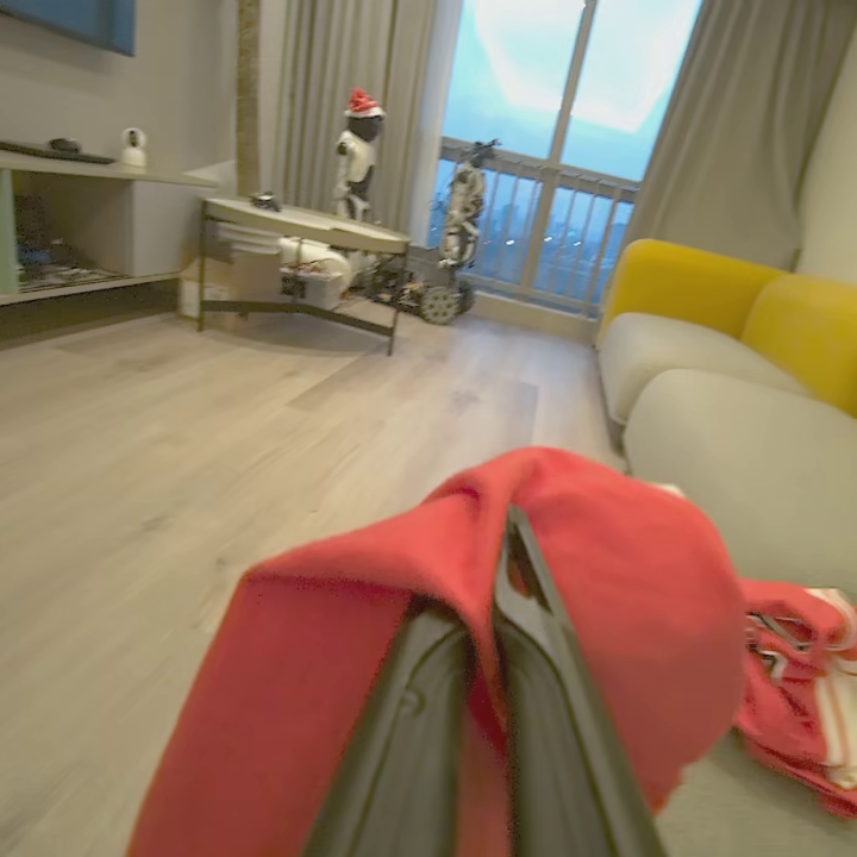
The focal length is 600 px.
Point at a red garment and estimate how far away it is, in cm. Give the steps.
Location: (807, 730)
Edges: (810, 589), (810, 787)
Size in the image = 787 - 589 = 198 px
True size ≈ 11.2 cm
Distance from the camera = focal length · true size / size in the image = 600 · 11.2 / 198 = 33.9 cm
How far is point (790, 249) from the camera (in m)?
3.146
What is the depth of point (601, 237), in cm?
379.1
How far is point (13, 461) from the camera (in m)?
1.173
